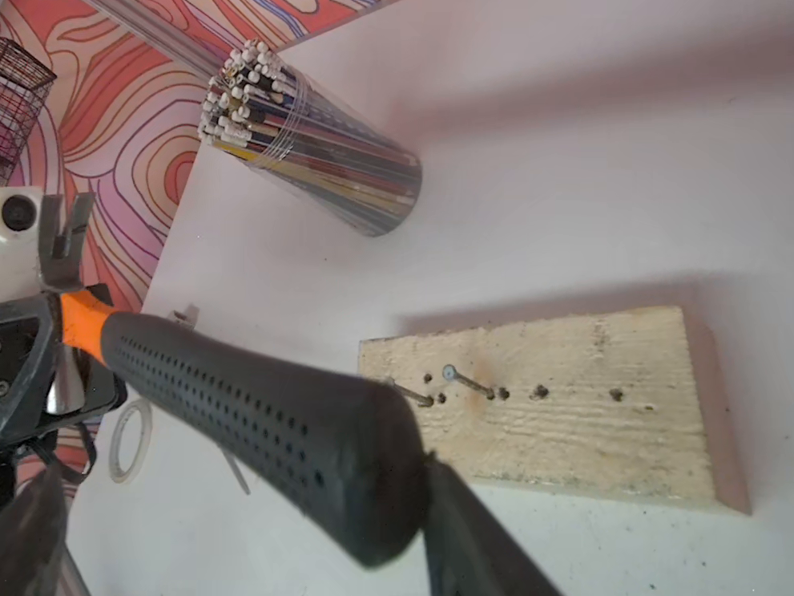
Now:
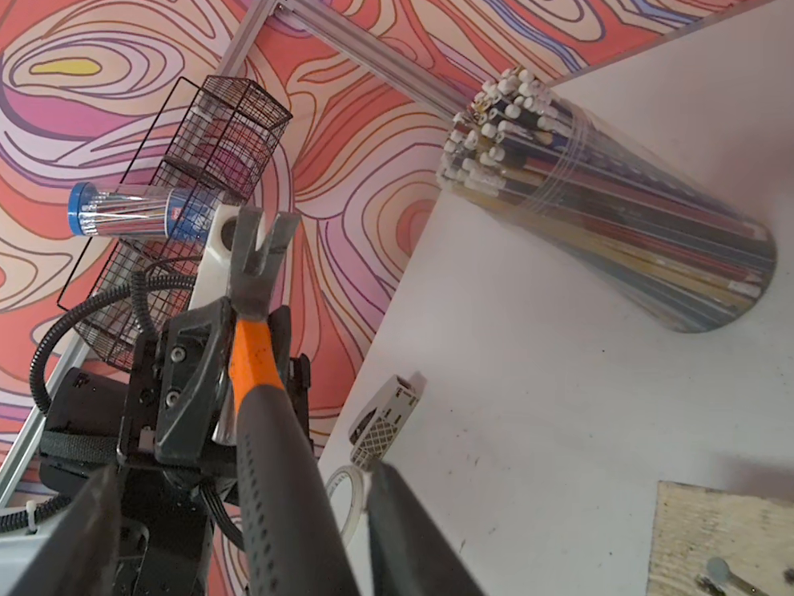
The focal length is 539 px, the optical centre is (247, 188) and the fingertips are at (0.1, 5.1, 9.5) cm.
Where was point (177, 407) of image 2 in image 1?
[10, 396]
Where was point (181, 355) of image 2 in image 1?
out of view
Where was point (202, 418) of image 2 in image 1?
[38, 395]
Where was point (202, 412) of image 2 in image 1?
[39, 391]
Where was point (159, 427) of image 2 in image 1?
out of view
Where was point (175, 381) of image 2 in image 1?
[0, 372]
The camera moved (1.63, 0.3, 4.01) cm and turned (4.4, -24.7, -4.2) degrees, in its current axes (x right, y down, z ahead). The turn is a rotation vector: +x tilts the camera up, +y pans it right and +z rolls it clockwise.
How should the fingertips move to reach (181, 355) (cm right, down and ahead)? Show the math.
In image 1: out of view, so can't triangulate
Estimated depth ≈ 28.0 cm
Right of the camera ≈ -3.4 cm
Down from the camera ≈ 8.1 cm
Offset = (right, down, depth) - fingertips = (-3.4, 8.1, 28.0) - (0.1, 5.1, 9.5) = (-3.5, 3.0, 18.5) cm
Would closing now pinch that exact spot? no
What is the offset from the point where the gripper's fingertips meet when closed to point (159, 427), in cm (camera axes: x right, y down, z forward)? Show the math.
In image 1: out of view, so can't triangulate
Estimated depth ≈ 26.6 cm
Right of the camera ≈ -4.3 cm
Down from the camera ≈ 11.0 cm
Offset = (right, down, depth) - fingertips = (-4.3, 11.0, 26.6) - (0.1, 5.1, 9.5) = (-4.4, 5.9, 17.1) cm
Would closing now pinch that exact spot? no
